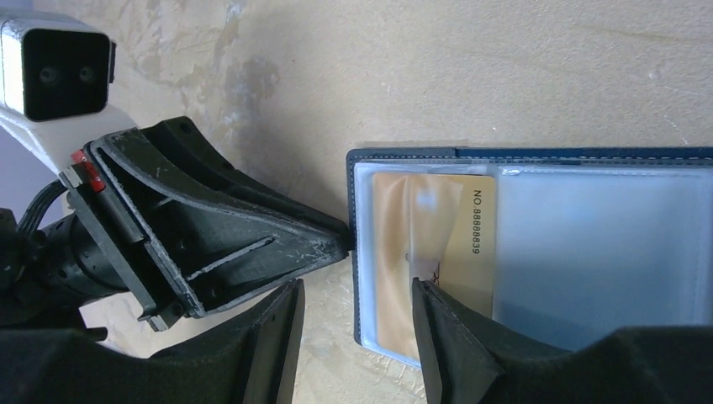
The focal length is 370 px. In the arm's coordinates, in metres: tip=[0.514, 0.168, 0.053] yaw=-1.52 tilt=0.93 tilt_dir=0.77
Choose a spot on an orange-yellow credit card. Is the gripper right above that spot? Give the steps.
Orange-yellow credit card: pixel (437, 244)
Where the gripper would land: (404, 277)
Error right in the picture: about 0.018 m
Error up in the picture: about 0.018 m
Picture right, in the arm's axes = (cos(yaw), sin(yaw)) = (cos(-1.52), sin(-1.52)) = (0.051, -0.999)
Picture up, in the arm's axes = (-sin(yaw), cos(yaw)) = (0.999, 0.051)
Move = error right * picture right + error up * picture up = 0.018 * (0.051, -0.999) + 0.018 * (0.999, 0.051) = (0.019, -0.017) m
Goal = tip + move = (0.514, 0.168) + (0.019, -0.017) = (0.533, 0.151) m
Length of the move = sqrt(0.019^2 + (-0.017)^2) = 0.025 m
Lined up (within 0.02 m)? 0.025 >= 0.02, so no
